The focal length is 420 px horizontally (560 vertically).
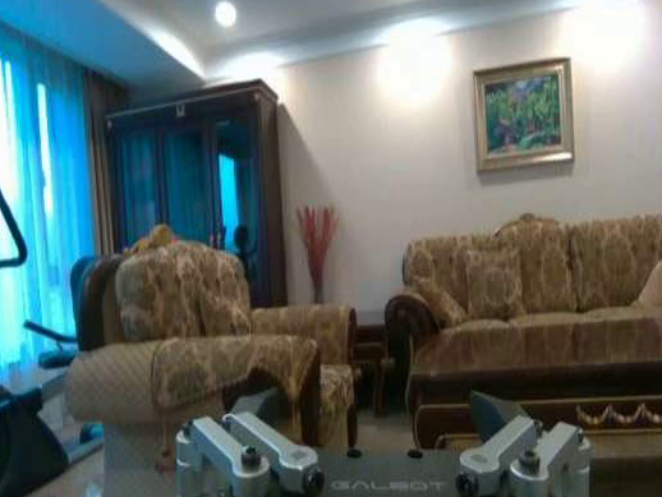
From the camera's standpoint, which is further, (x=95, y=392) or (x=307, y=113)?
(x=307, y=113)

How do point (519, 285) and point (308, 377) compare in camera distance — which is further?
point (519, 285)

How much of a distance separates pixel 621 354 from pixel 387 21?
290.1 centimetres

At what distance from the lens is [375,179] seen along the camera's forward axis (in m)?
3.722

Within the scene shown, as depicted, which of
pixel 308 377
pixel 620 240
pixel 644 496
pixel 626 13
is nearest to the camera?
pixel 308 377

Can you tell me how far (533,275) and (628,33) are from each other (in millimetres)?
1682

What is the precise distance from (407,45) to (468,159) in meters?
0.938

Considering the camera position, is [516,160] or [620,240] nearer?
[620,240]

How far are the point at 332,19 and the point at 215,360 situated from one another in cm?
297.5

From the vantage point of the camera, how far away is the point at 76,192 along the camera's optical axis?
3779 mm

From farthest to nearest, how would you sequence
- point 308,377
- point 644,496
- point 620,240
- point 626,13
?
point 626,13 > point 620,240 > point 644,496 > point 308,377

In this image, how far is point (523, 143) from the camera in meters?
3.417

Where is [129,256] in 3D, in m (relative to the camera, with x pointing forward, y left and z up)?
(1.774, 0.838, -0.023)

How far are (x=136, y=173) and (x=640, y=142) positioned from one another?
4.322m

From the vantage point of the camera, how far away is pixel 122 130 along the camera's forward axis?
3.907 metres

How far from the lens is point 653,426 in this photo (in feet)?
4.601

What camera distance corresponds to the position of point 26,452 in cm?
234.0

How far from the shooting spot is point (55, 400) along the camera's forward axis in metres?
2.630

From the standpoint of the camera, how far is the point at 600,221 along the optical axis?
3048mm

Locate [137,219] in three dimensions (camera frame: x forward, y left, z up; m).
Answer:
(3.893, 1.768, 0.204)

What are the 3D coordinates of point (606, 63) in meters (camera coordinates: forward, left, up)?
(3.256, -2.244, 1.134)

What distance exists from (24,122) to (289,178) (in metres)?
2.094

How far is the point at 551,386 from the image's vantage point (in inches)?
58.40
